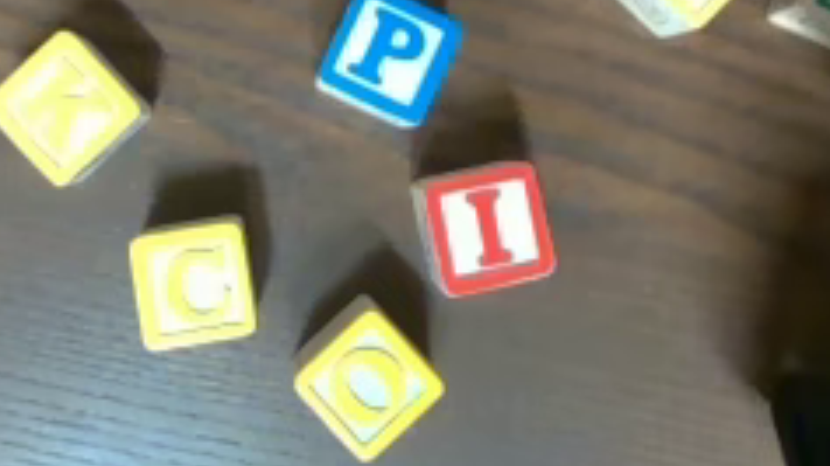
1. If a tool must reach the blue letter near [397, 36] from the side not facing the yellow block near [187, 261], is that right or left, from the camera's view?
right
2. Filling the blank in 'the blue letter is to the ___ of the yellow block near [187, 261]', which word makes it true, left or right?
right
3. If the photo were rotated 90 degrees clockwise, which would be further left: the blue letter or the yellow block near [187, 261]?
the yellow block
